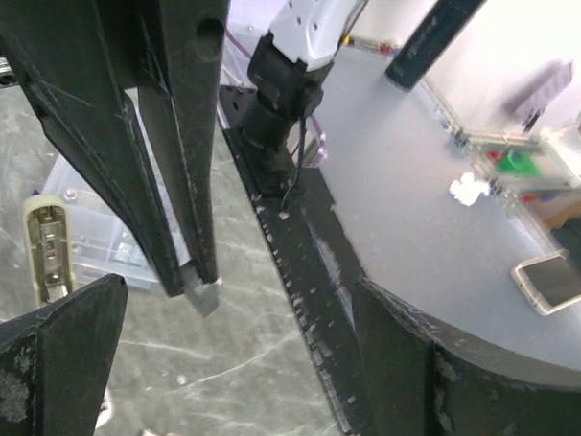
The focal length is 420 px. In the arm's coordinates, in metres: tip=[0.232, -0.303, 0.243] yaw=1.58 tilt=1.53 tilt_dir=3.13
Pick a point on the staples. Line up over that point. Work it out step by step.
Staples: at (200, 294)
Where the gripper would land: (144, 420)
Offset right in the picture ≈ -0.011 m (measured in the arm's xy plane; from this camera angle, the point appears right of the landing spot)
Offset up in the picture ≈ -0.004 m
Picture right, in the arm's axes = (cos(yaw), sin(yaw)) = (cos(1.58), sin(1.58)) = (-0.009, 1.000)
Picture up, in the arm's axes = (-sin(yaw), cos(yaw)) = (-1.000, -0.009)
Move = offset right · picture right + offset up · picture up = -0.011 · (-0.009, 1.000) + (-0.004) · (-1.000, -0.009) = (0.004, -0.011) m
New position = tip + move = (0.232, -0.303) + (0.004, -0.011) = (0.236, -0.314) m
Distance to move = √(0.004² + (-0.011)²) = 0.012 m
Lined up before moving (within 0.02 m)? 0.012 < 0.02, so yes
